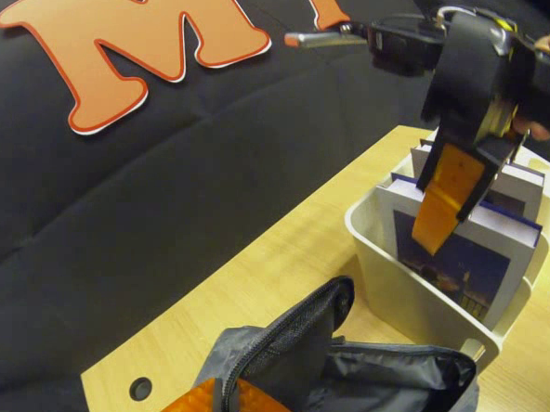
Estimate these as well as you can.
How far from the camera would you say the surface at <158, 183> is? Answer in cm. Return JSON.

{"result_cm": 43.6}

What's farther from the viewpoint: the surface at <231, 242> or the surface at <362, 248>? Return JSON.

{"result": "surface at <231, 242>"}

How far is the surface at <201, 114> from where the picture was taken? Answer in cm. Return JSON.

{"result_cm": 44.1}

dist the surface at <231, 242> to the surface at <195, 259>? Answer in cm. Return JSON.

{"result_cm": 8.5}

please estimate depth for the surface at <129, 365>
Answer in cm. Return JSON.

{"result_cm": 45.3}

